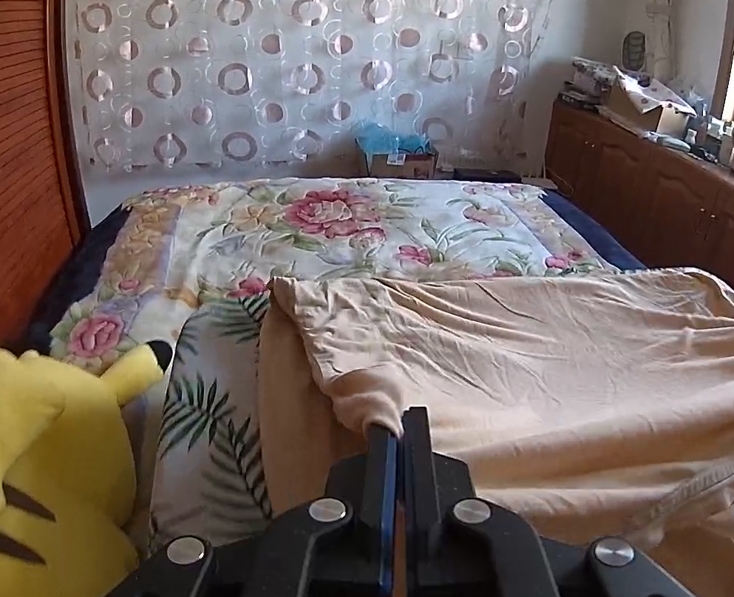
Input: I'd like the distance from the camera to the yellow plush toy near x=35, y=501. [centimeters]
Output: Estimated at 30.3 cm.
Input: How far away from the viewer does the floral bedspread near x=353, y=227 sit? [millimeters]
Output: Maybe 1143 mm.
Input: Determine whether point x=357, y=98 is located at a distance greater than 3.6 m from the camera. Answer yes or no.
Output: no
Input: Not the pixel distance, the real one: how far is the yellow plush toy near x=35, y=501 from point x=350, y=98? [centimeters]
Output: About 188.8 cm apart.
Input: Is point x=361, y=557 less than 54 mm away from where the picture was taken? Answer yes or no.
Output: no
